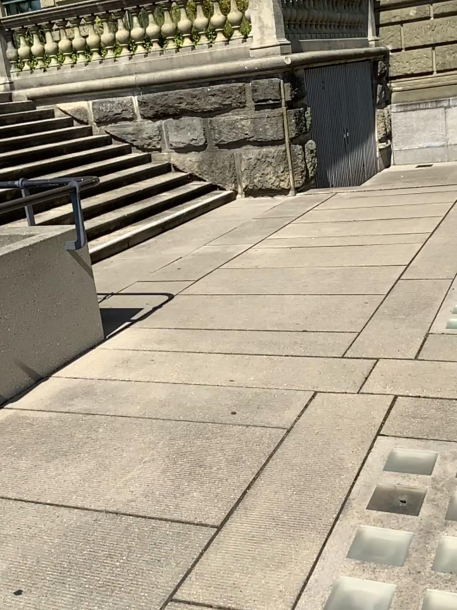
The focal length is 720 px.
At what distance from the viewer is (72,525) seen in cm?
273

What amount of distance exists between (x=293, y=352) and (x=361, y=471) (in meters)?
1.37

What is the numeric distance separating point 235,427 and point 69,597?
1174 mm

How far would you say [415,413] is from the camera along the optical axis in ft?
10.4

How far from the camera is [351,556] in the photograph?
231 cm

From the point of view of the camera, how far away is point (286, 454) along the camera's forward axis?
9.86 ft

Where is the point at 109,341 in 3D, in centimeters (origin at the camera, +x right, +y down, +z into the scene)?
(-75, 23, 463)

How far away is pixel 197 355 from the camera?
423 centimetres

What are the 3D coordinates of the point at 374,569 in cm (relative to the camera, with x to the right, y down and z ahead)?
(45, 81, 222)

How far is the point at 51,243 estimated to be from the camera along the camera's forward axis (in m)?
4.41

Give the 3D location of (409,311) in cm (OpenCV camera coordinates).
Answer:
(112, 4, 444)

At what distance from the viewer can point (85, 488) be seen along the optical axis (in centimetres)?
297

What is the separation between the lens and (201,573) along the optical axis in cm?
236

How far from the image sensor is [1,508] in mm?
2916
